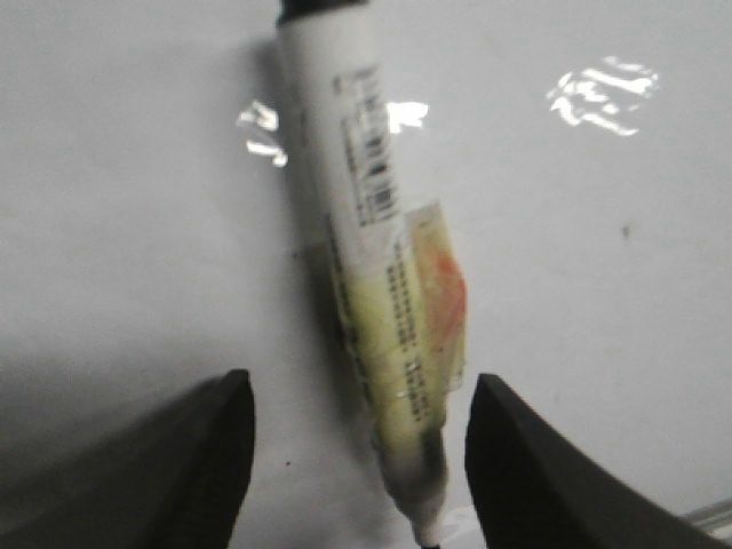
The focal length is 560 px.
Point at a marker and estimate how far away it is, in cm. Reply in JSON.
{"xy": [326, 37], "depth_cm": 9.1}
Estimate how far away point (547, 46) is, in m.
0.120
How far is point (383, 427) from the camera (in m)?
0.113
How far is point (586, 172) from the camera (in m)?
0.132
